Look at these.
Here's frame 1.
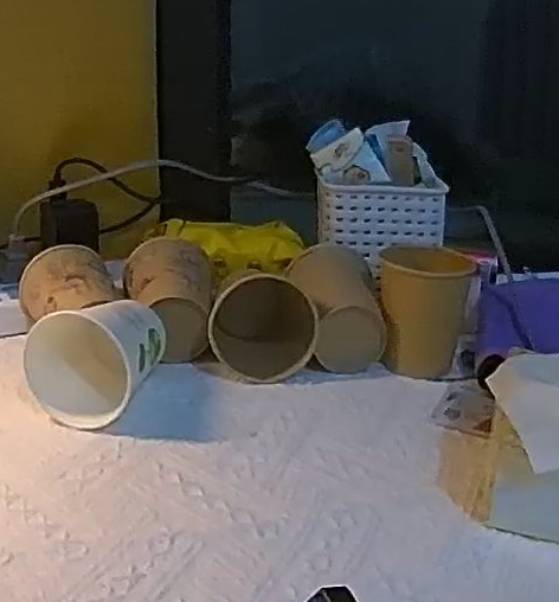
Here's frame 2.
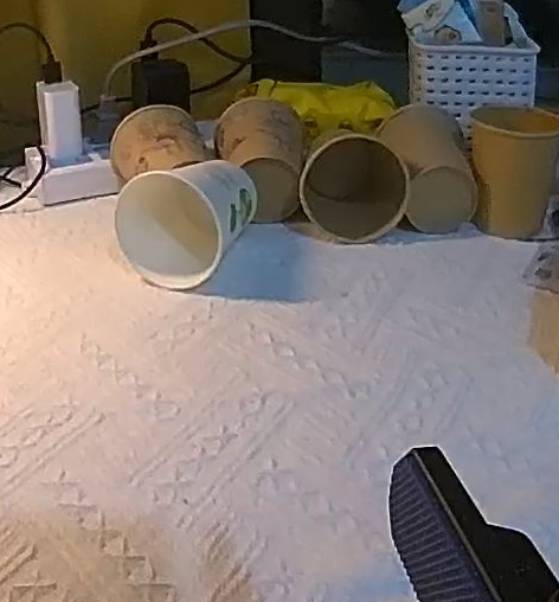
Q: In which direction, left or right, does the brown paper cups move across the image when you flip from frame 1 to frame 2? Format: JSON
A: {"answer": "right"}
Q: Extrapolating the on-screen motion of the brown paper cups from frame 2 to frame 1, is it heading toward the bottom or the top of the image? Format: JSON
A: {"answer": "the bottom"}
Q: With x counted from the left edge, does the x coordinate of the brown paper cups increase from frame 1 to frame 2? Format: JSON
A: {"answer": "yes"}
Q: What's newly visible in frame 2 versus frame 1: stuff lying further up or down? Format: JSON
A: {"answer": "down"}
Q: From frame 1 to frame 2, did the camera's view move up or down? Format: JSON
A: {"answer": "down"}
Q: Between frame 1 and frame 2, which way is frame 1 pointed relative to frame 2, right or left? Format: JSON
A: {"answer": "right"}
